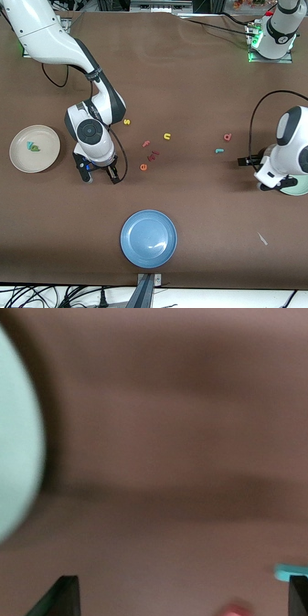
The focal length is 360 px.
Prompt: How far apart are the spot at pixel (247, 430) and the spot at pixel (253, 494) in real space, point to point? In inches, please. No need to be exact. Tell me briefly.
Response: I'd say 2 inches.

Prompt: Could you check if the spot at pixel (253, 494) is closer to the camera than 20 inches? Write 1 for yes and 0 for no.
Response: 1

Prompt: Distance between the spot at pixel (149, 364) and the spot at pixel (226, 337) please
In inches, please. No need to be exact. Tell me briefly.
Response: About 2 inches apart.

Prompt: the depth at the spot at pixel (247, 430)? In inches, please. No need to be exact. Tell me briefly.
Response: I'd estimate 8 inches.

